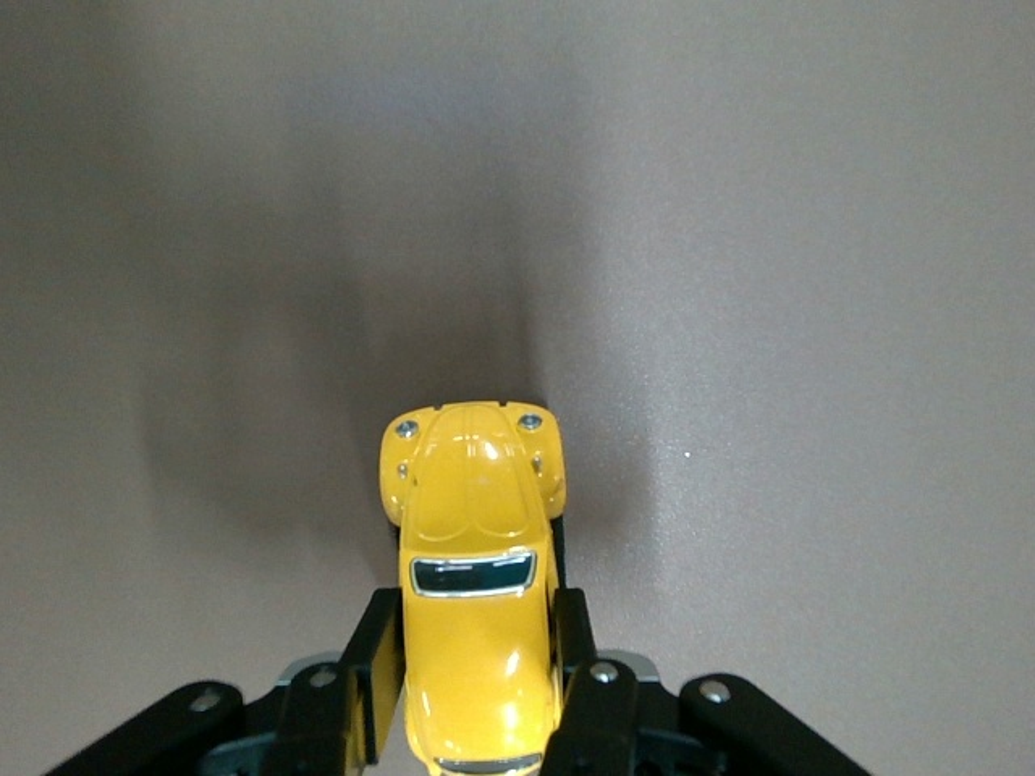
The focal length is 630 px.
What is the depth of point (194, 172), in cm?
15.9
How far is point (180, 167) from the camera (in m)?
0.16
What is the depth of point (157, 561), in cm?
16.7
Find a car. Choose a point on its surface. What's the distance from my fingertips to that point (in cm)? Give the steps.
Where the fingertips would meet: at (480, 618), depth ≈ 16.4 cm
Car: at (471, 584), depth ≈ 13.7 cm
Ahead = object depth - fingertip depth = 13.7 - 16.4 = -2.7 cm
Right of the fingertips ≈ 0.0 cm
Down from the fingertips ≈ -1.7 cm
Straight-line distance = √(ahead² + right² + down²) = √((-2.7)² + 0.0² + (-1.7)²) = 3.2 cm
